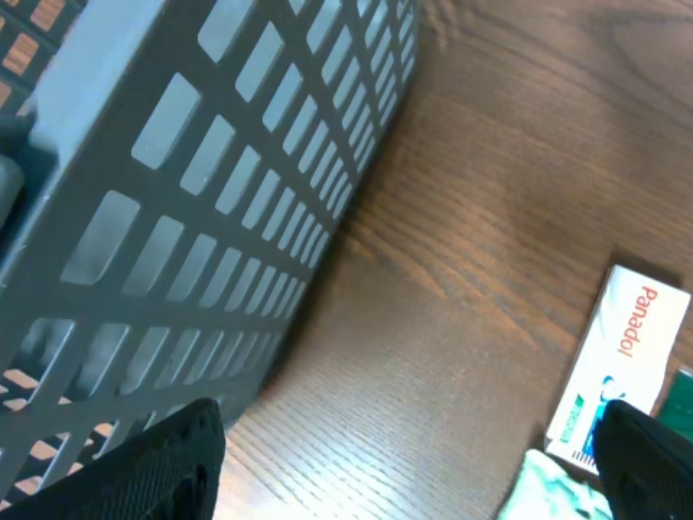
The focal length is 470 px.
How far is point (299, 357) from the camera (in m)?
0.348
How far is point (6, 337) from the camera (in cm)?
11.4
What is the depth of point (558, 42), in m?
0.375
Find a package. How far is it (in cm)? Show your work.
Pixel: (618, 373)
Opposite edges: (581, 468), (653, 279)
Apparent size = √((653 - 581)² + (468 - 279)²) = 202 px
Real size ≈ 12.8 cm
Distance from the camera = focal length × real size / apparent size = 470 × 12.8 / 202 = 29.8 cm
